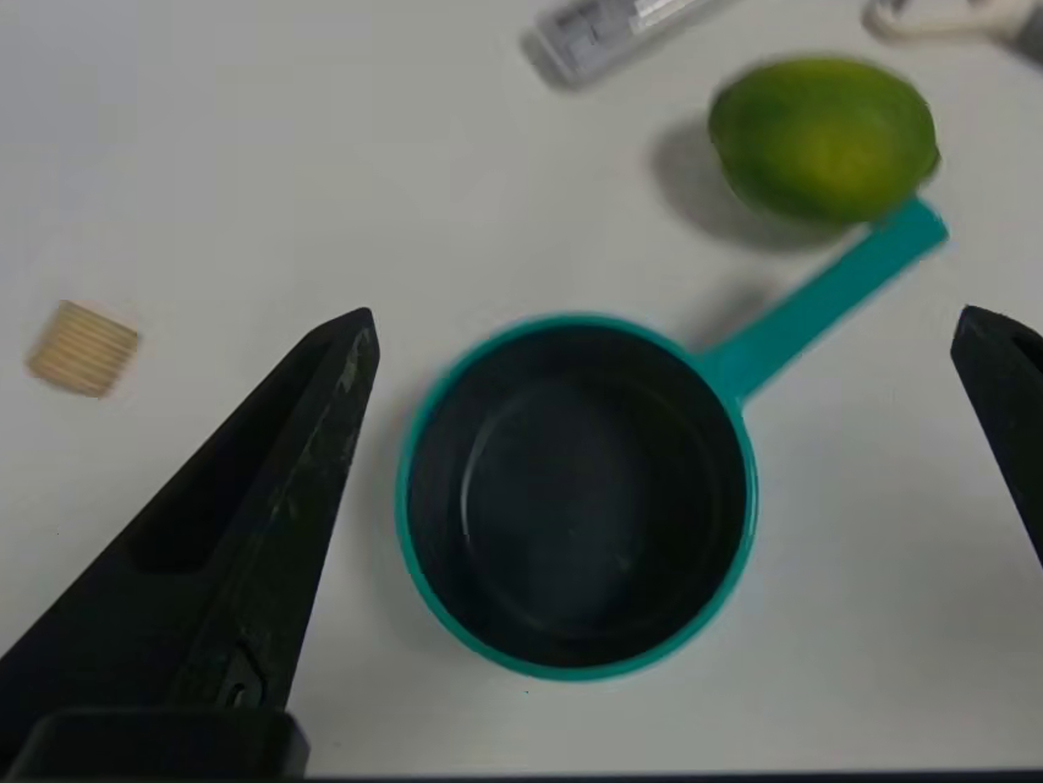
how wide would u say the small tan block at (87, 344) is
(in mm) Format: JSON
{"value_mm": 36}

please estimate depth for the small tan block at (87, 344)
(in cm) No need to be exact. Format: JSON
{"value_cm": 32}

